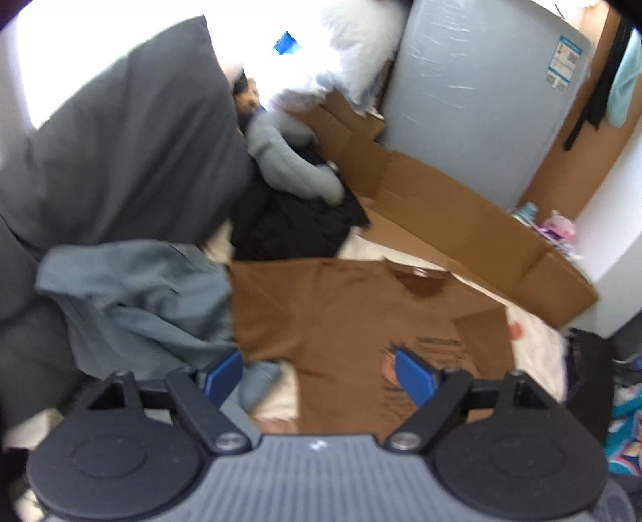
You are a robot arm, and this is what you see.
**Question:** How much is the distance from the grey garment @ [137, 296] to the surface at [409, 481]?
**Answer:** Approx. 16.3 inches

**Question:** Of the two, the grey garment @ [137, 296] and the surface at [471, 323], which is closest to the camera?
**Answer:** The grey garment @ [137, 296]

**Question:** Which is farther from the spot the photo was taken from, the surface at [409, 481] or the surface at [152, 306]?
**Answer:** The surface at [152, 306]

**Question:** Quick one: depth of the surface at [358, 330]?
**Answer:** Approx. 22.6 inches

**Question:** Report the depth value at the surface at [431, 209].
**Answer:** Approx. 30.0 inches

